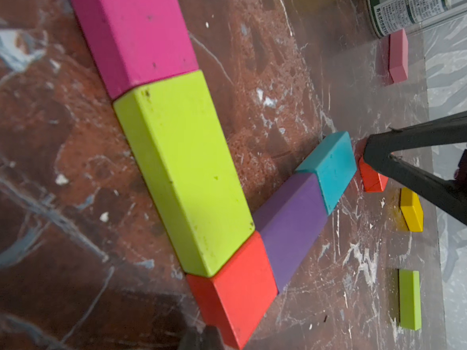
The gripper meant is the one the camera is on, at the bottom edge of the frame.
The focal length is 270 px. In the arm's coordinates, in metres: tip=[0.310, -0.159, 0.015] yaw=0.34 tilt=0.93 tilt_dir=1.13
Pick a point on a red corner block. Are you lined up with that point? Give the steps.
Red corner block: at (234, 290)
Going straight down, the gripper lands at: (190, 336)
Gap right in the image ≈ 0.007 m
Gap up in the image ≈ 0.017 m
Image right, in the arm's axes = (cos(yaw), sin(yaw)) = (cos(0.34), sin(0.34)) = (0.943, 0.333)
Image up, in the arm's axes = (-sin(yaw), cos(yaw)) = (-0.333, 0.943)
Move = gap right · image right + gap up · image up = 0.007 · (0.943, 0.333) + 0.017 · (-0.333, 0.943) = (0.001, 0.018) m
New position = tip + move = (0.310, -0.159) + (0.001, 0.018) = (0.311, -0.141) m
Distance to move = √(0.001² + 0.018²) = 0.018 m
Lined up (within 0.02 m)? 0.018 < 0.02, so yes
